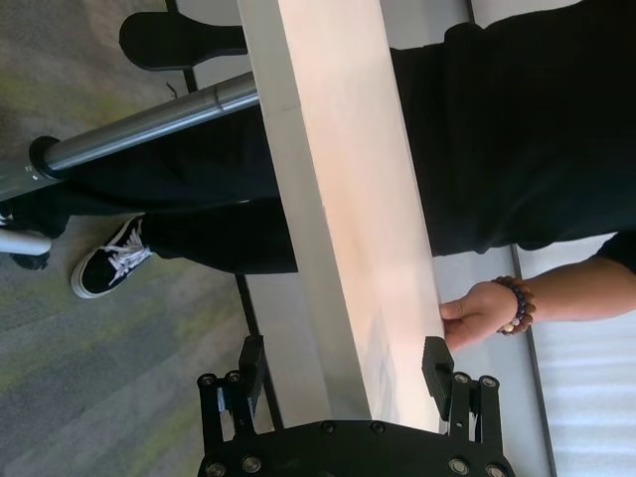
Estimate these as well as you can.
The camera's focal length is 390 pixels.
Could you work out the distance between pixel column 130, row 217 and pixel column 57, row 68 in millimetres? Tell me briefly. Straight line: 402 mm.
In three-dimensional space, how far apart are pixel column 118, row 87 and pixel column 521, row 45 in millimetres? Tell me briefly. My estimate is 1077 mm.
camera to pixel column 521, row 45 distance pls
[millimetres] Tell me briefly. Close to 533 mm.
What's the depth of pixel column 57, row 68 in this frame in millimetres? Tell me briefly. Looks like 962 mm.
